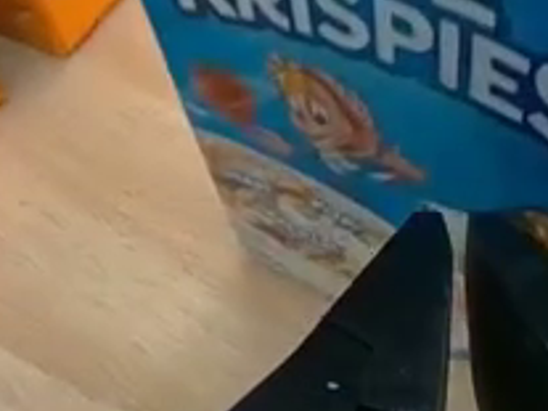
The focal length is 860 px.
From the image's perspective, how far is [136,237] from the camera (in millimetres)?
186

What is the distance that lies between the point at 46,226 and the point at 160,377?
44 millimetres

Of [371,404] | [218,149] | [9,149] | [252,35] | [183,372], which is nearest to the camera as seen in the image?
[371,404]

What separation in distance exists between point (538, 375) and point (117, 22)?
17.0cm

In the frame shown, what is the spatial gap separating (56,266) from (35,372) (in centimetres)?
2.2

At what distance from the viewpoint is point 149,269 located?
181mm

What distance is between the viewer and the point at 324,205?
13.8 cm

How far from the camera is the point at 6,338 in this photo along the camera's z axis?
179 millimetres

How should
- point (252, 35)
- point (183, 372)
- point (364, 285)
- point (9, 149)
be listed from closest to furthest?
point (364, 285), point (252, 35), point (183, 372), point (9, 149)

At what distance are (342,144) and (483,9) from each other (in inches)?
1.59

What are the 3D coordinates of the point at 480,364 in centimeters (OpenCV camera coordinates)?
(2.2, 1.7, 9.2)

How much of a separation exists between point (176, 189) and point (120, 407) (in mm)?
47

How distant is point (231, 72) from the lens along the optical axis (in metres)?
0.118

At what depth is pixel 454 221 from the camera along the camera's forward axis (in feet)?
0.382

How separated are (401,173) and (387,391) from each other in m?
0.054

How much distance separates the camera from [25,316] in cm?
18.1

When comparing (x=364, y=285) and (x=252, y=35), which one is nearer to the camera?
(x=364, y=285)

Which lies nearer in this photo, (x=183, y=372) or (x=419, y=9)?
(x=419, y=9)

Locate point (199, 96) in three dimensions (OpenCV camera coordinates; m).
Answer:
(-0.011, -0.016, 0.130)

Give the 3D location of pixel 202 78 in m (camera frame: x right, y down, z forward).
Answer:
(-0.010, -0.018, 0.125)

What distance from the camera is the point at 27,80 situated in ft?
0.698

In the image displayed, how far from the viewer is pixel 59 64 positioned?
214 mm

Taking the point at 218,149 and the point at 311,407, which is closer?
the point at 311,407
